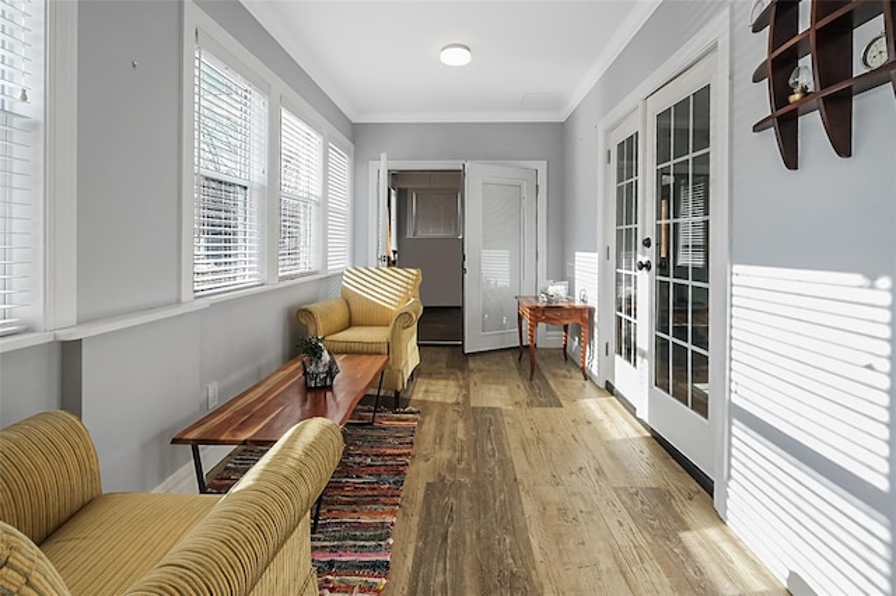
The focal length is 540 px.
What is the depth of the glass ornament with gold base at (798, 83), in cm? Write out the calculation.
Opposite edges: (800, 65), (799, 100)
Physical span: about 10.7 cm
Apparent span = sqrt((800 - 799)^2 + (100 - 65)^2) = 35 px
Depth = focal length * physical span / apparent span = 540 * 10.7 / 35 = 165.1 cm
